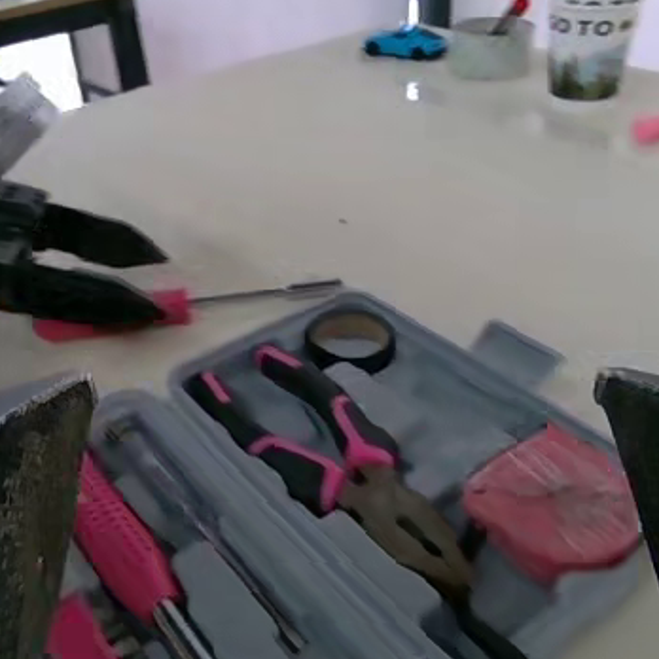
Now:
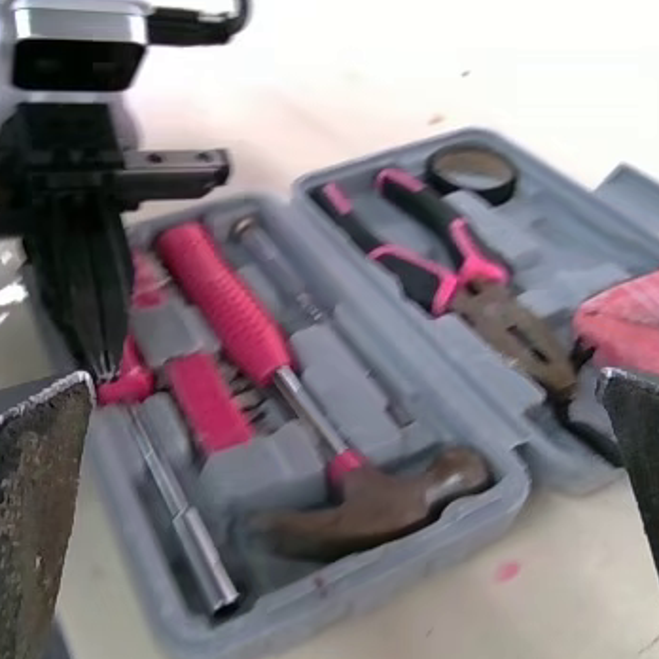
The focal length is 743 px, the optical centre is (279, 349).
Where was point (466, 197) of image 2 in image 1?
[346, 369]
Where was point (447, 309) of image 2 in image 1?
[334, 505]
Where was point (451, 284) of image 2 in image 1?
[337, 475]
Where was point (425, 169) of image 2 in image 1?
[303, 340]
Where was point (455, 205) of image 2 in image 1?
[335, 379]
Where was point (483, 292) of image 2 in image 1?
[370, 479]
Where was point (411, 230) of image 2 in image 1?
[293, 412]
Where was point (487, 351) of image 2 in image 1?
[378, 550]
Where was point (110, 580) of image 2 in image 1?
out of view
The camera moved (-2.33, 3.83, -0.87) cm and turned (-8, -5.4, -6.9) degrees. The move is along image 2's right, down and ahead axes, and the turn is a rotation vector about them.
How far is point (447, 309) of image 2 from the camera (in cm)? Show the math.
In image 1: (334, 505)
Lens distortion: small
Without the rotation = (334, 505) rotated by (8, 5.4, 6.9) degrees = (390, 410)
Shift in y = 410 - 309 = 101 px
Pixels from centre = 410 - 349 = 61 px
Depth = (focal length * move down - pixels from centre * move ahead) / shift = (743 * 3.83 - 61 * (-0.87)) / 101 = (2845.69 - (-53.07)) / 101 = 2898.76 / 101 = 28.7 cm
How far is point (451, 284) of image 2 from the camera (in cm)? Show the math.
In image 1: (337, 475)
Lens distortion: small
Without the rotation = (337, 475) rotated by (8, 5.4, 6.9) degrees = (397, 381)
Shift in y = 381 - 284 = 97 px
Pixels from centre = 381 - 349 = 32 px
Depth = (focal length * move down - pixels from centre * move ahead) / shift = (743 * 3.83 - 32 * (-0.87)) / 97 = (2845.69 - (-27.84)) / 97 = 2873.53 / 97 = 29.6 cm
